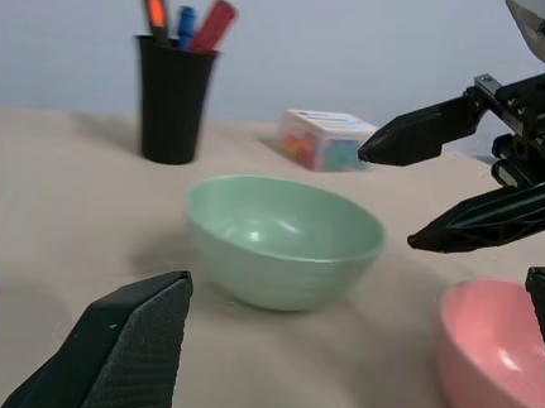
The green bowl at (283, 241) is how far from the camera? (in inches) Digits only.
14.7

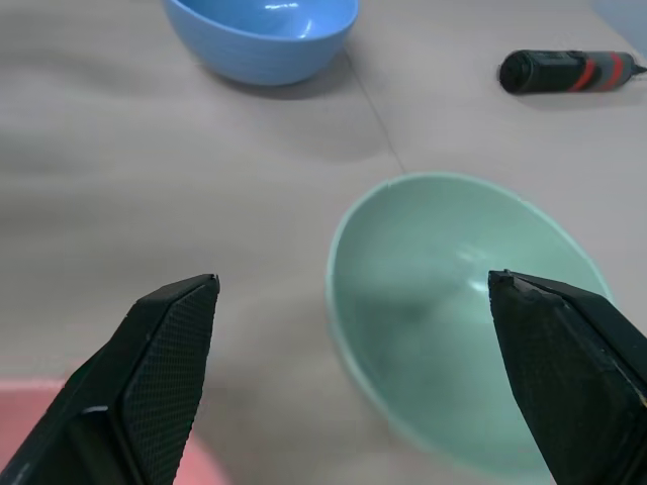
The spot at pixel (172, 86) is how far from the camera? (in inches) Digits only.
10.6

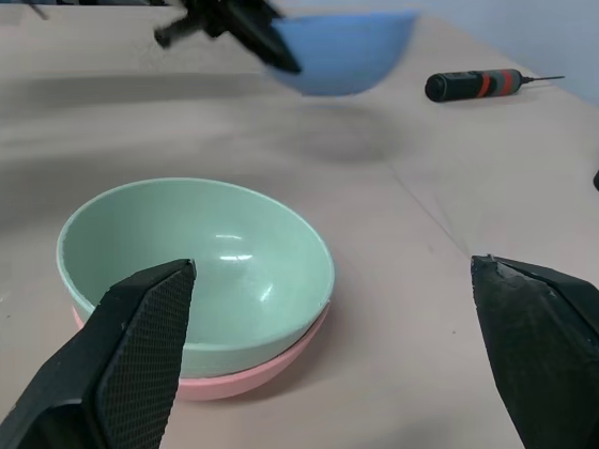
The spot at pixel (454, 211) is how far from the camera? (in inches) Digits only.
15.0

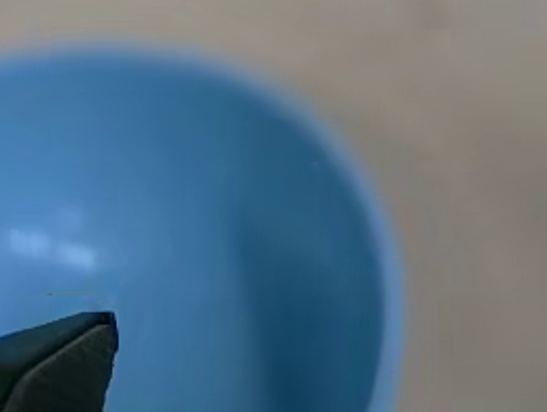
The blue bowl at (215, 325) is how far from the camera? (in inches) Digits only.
7.3

